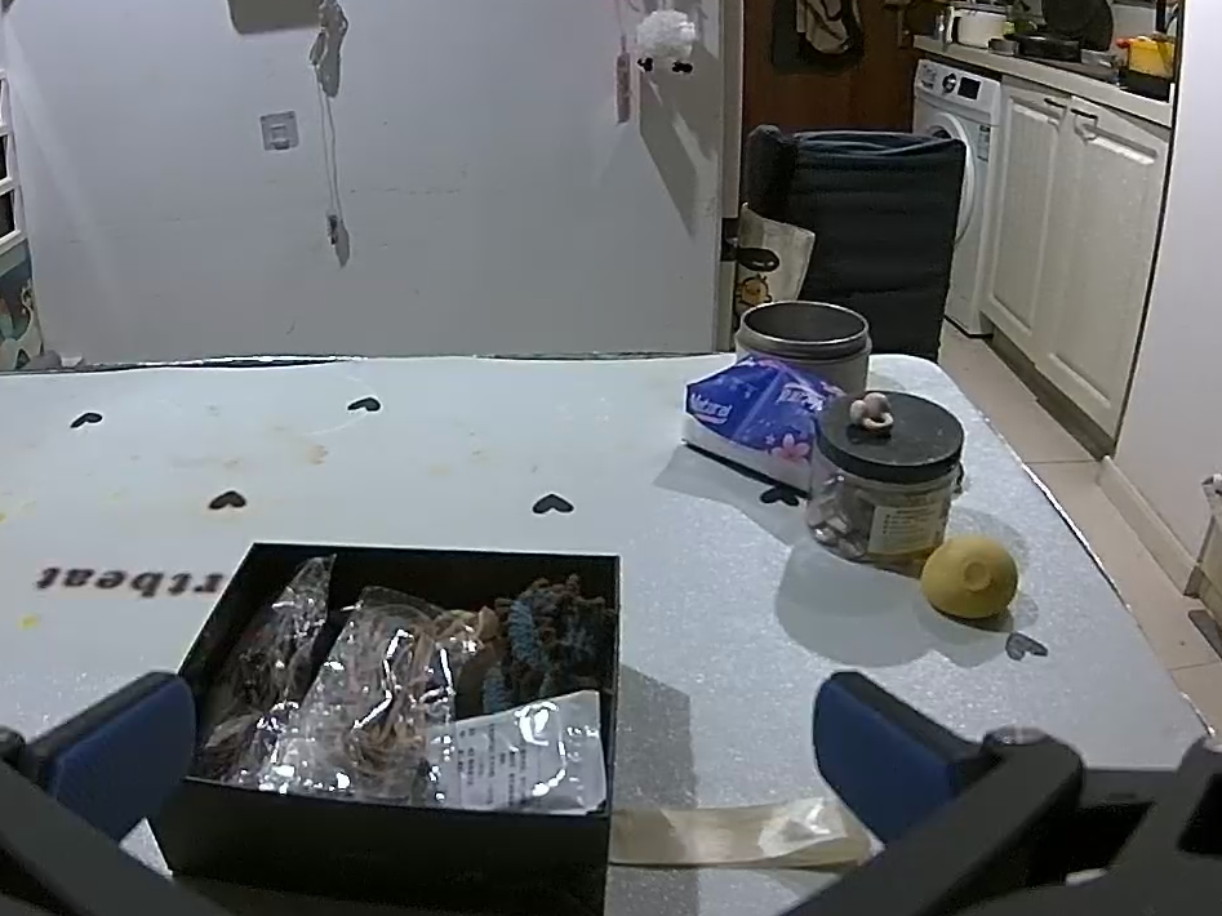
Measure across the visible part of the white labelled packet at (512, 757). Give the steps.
Actual span ≈ 7.2 cm
Edge pixels: (429, 764), (603, 751)
Span in pixels = sqrt((603 - 429)^2 + (764 - 751)^2) = 174 px
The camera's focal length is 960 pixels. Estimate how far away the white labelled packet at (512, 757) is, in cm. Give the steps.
Depth = focal length * actual span / span in pixels = 960 * 7.2 / 174 = 39.7 cm
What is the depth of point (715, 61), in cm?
129.3
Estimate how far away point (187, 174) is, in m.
1.41
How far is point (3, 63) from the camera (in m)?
1.32
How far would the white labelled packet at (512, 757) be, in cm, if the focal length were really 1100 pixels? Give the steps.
Depth = focal length * actual span / span in pixels = 1100 * 7.2 / 174 = 45.5 cm
